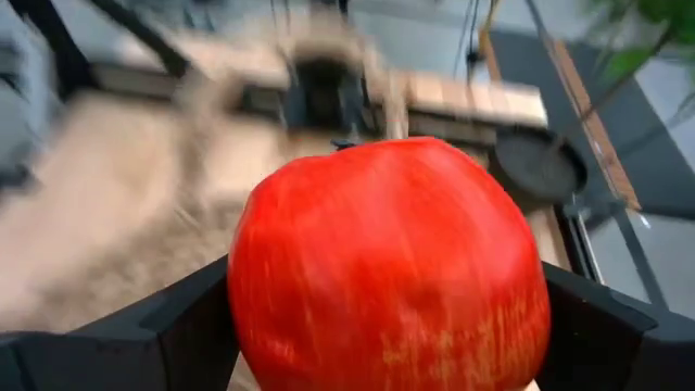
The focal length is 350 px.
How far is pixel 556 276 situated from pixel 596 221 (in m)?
0.535

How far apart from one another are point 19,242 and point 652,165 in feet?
8.977

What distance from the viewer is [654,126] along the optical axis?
7.375ft

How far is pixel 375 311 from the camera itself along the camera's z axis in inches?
2.64

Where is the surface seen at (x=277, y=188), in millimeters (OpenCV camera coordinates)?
(-16, -2, 83)

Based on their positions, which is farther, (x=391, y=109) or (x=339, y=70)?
(x=391, y=109)

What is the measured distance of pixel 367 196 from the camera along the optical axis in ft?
0.249

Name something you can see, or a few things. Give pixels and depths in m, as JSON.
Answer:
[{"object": "red apple", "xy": [386, 266], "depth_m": 0.068}]

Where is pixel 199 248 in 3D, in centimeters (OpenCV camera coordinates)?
(-13.1, 4.6, 31.4)

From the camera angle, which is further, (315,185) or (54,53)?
(54,53)

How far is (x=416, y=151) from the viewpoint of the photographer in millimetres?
86

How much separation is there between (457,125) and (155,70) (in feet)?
1.606

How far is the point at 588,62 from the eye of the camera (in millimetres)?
2547

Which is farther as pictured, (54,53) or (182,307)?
(54,53)

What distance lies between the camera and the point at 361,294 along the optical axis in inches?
2.66

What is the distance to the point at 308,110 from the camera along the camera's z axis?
52.2 centimetres

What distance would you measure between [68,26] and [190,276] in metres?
0.585

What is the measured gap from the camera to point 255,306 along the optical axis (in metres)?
0.074
